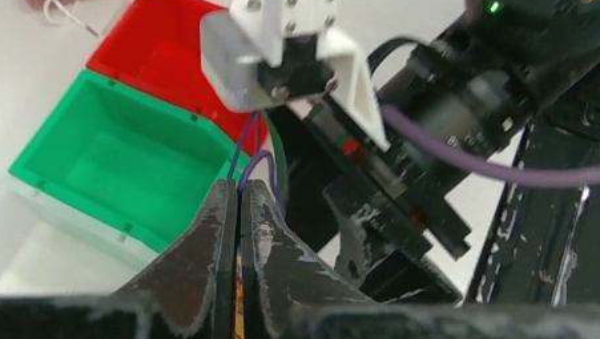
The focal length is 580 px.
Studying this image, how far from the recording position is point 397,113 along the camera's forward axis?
0.25m

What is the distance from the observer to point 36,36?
2.065 ft

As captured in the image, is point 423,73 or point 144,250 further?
point 144,250

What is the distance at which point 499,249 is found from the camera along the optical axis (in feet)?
1.81

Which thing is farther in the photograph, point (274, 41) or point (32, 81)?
point (32, 81)

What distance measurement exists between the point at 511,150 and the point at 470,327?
0.59 metres

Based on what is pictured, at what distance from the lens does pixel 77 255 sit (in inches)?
20.87

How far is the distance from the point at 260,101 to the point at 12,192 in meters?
0.36

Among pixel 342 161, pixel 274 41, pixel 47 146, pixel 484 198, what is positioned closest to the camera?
pixel 274 41

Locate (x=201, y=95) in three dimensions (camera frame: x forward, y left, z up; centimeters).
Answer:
(60.1, 10.5, 8.0)

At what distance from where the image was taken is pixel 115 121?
57.8 centimetres

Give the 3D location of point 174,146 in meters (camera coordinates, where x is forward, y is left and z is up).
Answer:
(0.567, 0.126, 0.023)

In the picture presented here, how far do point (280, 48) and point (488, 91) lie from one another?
103 millimetres

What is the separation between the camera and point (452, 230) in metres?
0.27

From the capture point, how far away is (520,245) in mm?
552

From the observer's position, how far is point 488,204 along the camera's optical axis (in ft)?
1.86

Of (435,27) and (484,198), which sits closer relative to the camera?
(484,198)

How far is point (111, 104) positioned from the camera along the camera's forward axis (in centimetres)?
54.0

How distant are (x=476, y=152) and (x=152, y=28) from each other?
1.436 ft

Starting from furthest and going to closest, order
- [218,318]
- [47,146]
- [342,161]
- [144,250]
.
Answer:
1. [47,146]
2. [144,250]
3. [342,161]
4. [218,318]

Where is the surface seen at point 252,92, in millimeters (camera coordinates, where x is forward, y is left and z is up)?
(201, 17, 27)

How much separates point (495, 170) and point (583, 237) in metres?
0.35

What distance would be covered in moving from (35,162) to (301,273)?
470mm
